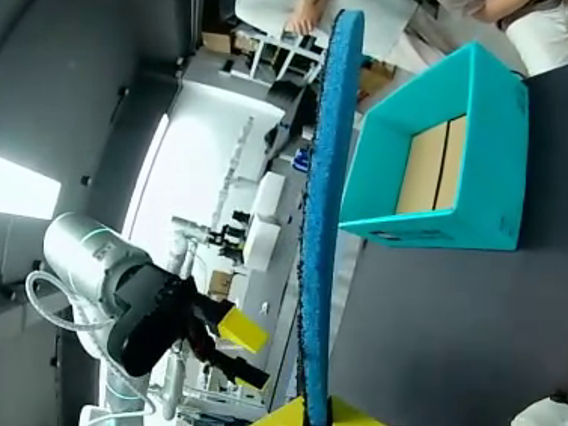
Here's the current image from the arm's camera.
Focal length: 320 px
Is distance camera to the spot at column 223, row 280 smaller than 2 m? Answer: no
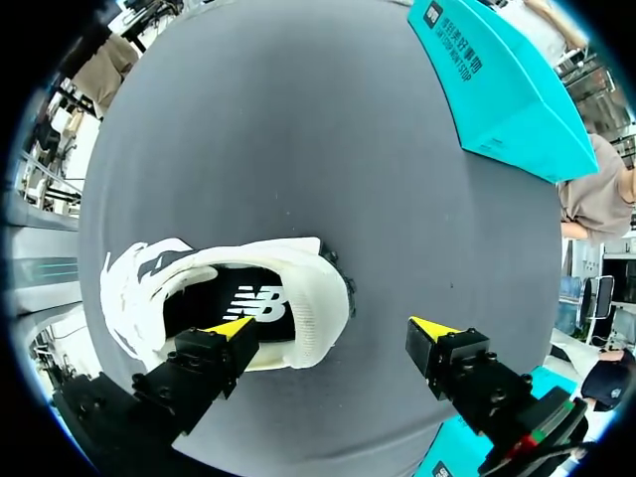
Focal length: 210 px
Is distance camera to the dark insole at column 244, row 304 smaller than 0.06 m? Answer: no
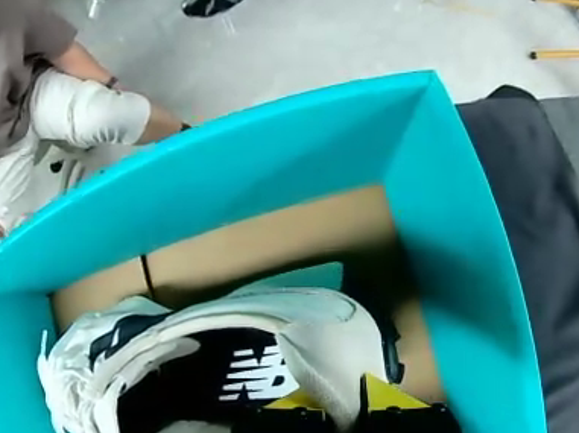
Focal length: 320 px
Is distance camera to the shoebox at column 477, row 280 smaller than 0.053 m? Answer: no
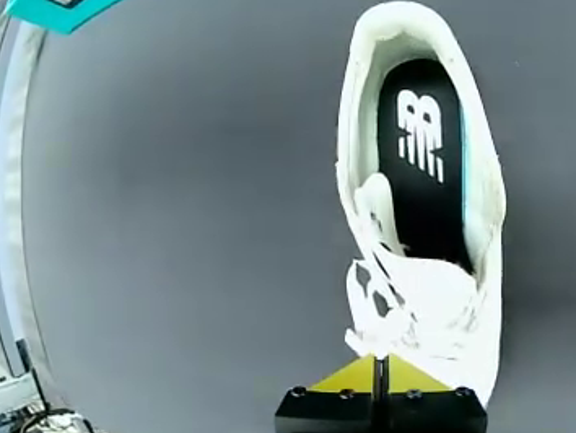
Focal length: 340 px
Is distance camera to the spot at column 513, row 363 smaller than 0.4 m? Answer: yes
